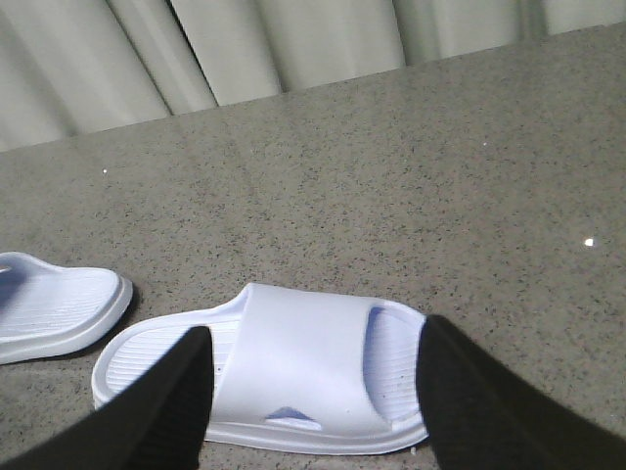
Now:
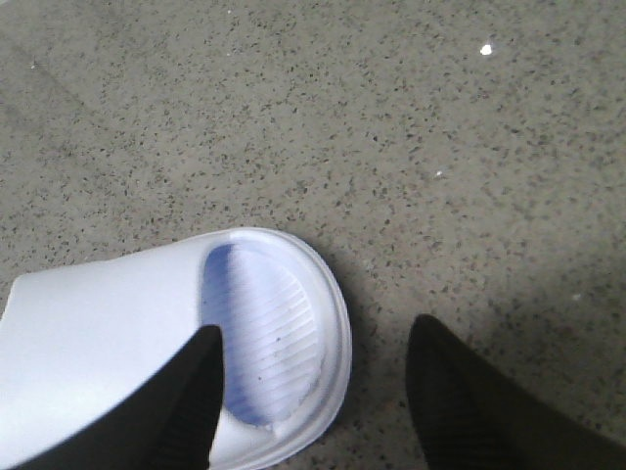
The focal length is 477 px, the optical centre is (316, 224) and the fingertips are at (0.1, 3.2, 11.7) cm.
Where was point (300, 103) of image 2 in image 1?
[445, 235]
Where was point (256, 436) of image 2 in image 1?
[381, 423]
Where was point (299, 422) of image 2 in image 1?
[409, 426]
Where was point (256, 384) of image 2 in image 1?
[382, 399]
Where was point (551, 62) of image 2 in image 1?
out of view
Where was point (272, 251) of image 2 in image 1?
[411, 320]
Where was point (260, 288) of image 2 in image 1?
[397, 342]
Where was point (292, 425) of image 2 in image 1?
[404, 427]
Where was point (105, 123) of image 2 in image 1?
[298, 206]
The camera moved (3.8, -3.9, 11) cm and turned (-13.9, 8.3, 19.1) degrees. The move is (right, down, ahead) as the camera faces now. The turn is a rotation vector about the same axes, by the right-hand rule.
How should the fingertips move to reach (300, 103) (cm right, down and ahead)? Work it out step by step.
Same point in image 1: (445, 235)
Lens distortion: small
Corrected for the turn = (445, 235) rotated by (13.9, -8.3, -19.1) degrees = (354, 89)
Parallax in x = 354 - 300 = 54 px
Pixels from centre = 354 - 316 = 38 px
Depth = (focal length * move right - pixels from centre * move ahead) / parallax = (477 * 3.8 - 38 * 11) / 54 = (1812.6 - 418) / 54 = 1394.6 / 54 = 25.8 cm
Right of the camera = (x - centre x) * depth / focal length = (300 - 316) * 25.8 / 477 = -0.9 cm
Down from the camera = (y - centre y) * depth / focal length = (103 - 224) * 25.8 / 477 = -6.5 cm
From the fingertips = (right, down, depth) - fingertips = (-0.9, -6.5, 25.8) - (0.1, 3.2, 11.7) = (-1.0, -9.7, 14.1) cm
Is that point where the fingertips would close? no
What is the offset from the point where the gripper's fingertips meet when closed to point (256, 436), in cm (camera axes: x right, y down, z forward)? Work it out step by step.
Same point in image 1: (381, 423)
Lens distortion: small
Corrected for the turn = (381, 423) rotated by (13.9, -8.3, -19.1) degrees = (349, 279)
Parallax in y = 279 - 436 = -157 px
Pixels from centre = 279 - 224 = 55 px
Depth = (focal length * move down - pixels from centre * move ahead) / parallax = (477 * (-3.9) - 55 * 11) / (-157) = (-1860.3 - 605) / (-157) = -2465.3 / (-157) = 15.7 cm
Right of the camera = (x - centre x) * depth / focal length = (256 - 316) * 15.7 / 477 = -2.0 cm
Down from the camera = (y - centre y) * depth / focal length = (436 - 224) * 15.7 / 477 = 7.0 cm
From the fingertips = (right, down, depth) - fingertips = (-2.0, 7.0, 15.7) - (0.1, 3.2, 11.7) = (-2.1, 3.8, 4.0) cm
Is that point where the fingertips would close? no
